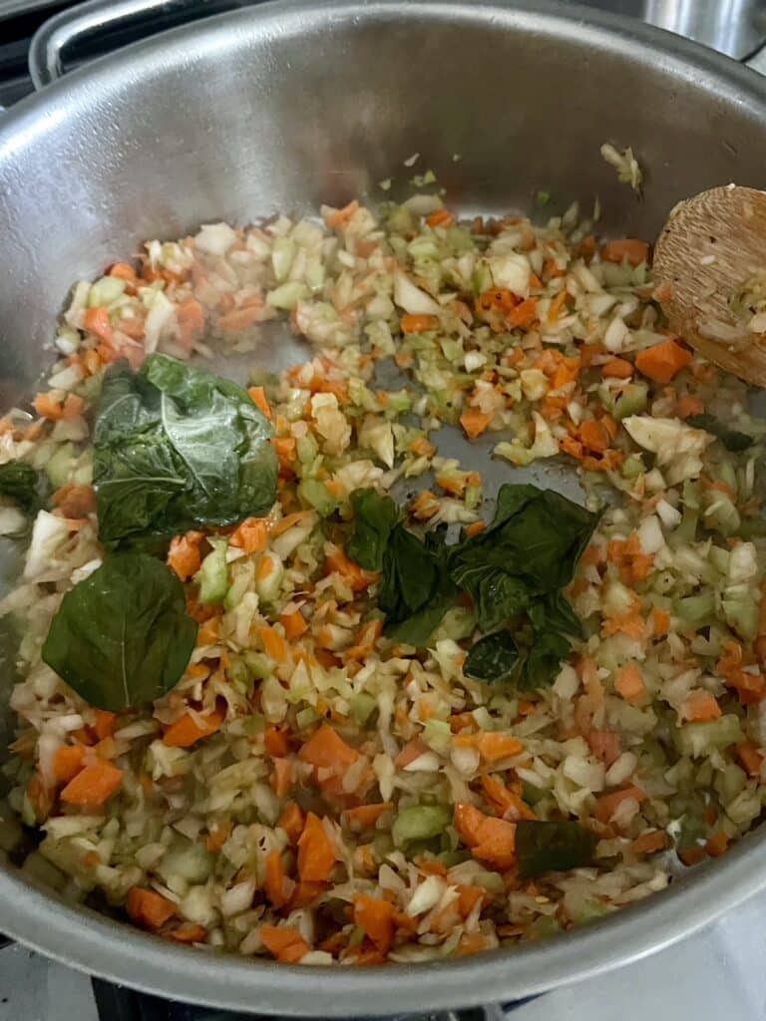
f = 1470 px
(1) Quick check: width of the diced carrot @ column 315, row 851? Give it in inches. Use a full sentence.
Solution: For the diced carrot @ column 315, row 851, the width is 0.4 inches.
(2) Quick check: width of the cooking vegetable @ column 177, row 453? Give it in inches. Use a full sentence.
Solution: For the cooking vegetable @ column 177, row 453, the width is 2.3 inches.
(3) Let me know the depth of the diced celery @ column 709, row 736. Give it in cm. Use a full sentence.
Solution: Looking through the camera, the diced celery @ column 709, row 736 is about 41.9 centimeters away.
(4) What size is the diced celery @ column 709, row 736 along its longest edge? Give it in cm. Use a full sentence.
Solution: In the real world, the longest dimension of the diced celery @ column 709, row 736 is about 1.9 centimeters.
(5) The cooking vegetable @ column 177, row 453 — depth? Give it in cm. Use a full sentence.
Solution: The cooking vegetable @ column 177, row 453 appears at a camera distance of 46.7 centimeters.
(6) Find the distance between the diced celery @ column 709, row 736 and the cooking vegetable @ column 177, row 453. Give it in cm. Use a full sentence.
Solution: The cooking vegetable @ column 177, row 453 lies at a distance from the diced celery @ column 709, row 736 of about 18.5 centimeters.
